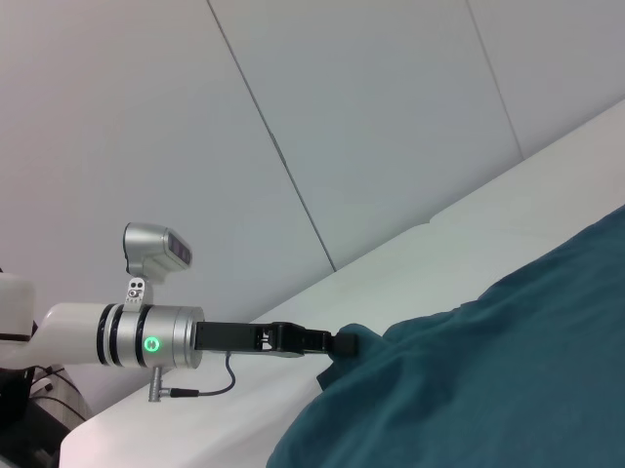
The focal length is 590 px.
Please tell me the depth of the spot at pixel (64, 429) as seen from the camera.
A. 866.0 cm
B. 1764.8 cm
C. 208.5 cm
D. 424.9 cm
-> C. 208.5 cm
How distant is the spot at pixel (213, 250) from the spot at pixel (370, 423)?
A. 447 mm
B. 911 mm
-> A. 447 mm
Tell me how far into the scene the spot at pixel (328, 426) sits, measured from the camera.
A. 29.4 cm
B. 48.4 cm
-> B. 48.4 cm
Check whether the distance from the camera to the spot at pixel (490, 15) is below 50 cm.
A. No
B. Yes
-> A. No
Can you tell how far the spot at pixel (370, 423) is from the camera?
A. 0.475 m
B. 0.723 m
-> A. 0.475 m
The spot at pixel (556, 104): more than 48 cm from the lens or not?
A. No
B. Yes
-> B. Yes
